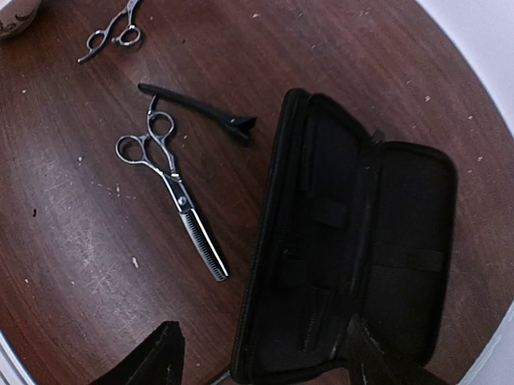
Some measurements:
To crop this photo so the thin black clip stays in but the black pouch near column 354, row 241 is cut off, which side should I trim from, right or left?
A) left B) right
B
If you stood facing the lens, would the black pouch be on your right compared to the thin black clip?
A) no B) yes
A
